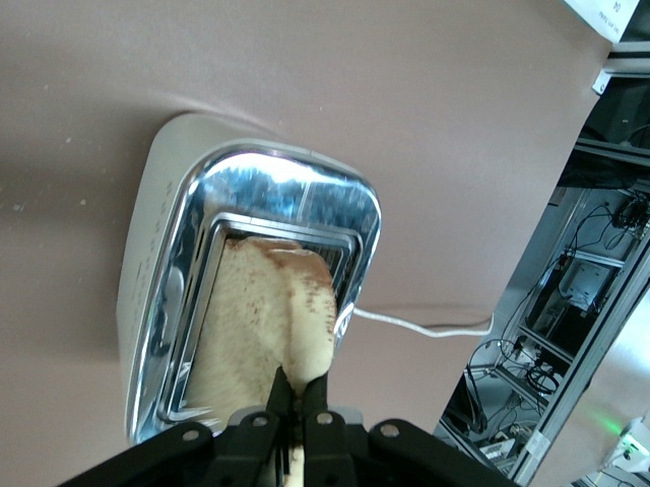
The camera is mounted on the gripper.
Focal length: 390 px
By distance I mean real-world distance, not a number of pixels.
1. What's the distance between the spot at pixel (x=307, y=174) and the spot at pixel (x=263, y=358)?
I'd say 12.1 cm.
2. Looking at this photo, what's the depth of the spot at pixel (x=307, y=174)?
24.6 cm from the camera.
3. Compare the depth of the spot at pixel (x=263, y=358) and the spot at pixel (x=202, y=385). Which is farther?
The spot at pixel (x=202, y=385) lies farther out.
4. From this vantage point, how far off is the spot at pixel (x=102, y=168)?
That's 34.9 cm.
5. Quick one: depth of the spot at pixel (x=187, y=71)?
Roughly 35.1 cm from the viewpoint.
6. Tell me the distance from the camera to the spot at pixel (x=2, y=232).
Somewhere near 33.2 cm.
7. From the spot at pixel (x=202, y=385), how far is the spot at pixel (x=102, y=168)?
They're about 22.2 cm apart.
